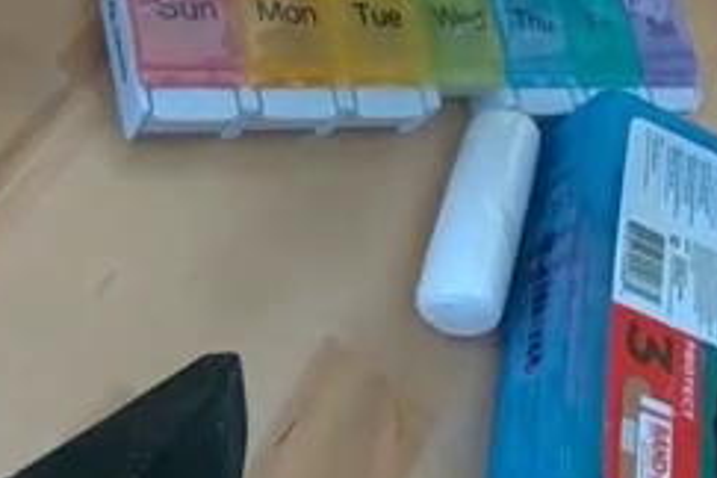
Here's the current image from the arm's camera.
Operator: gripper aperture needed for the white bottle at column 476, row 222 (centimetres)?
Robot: 2.7 cm.
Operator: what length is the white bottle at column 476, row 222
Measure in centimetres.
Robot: 8.0 cm.
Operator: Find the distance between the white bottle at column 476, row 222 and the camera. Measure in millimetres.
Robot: 299 mm.
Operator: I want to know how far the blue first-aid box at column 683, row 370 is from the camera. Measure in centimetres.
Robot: 28.7 cm.
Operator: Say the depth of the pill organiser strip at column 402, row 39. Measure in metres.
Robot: 0.312 m.
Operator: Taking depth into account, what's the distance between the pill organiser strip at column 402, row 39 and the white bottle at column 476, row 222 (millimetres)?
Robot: 65 mm.
